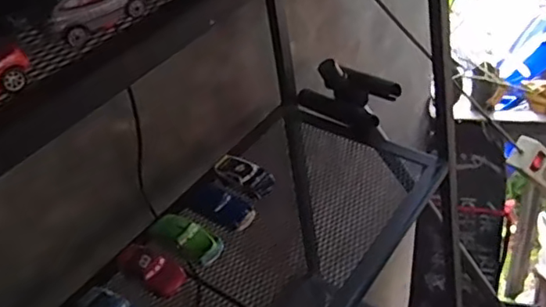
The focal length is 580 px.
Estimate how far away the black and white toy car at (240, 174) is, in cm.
68.6
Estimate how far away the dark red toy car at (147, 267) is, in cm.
58.8
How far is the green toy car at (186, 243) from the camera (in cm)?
60.9
